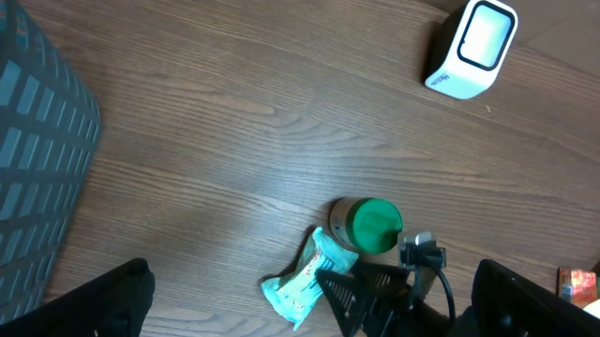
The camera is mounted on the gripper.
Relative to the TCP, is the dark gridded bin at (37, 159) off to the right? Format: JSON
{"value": false}
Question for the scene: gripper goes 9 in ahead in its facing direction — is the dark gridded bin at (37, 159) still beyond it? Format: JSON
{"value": false}
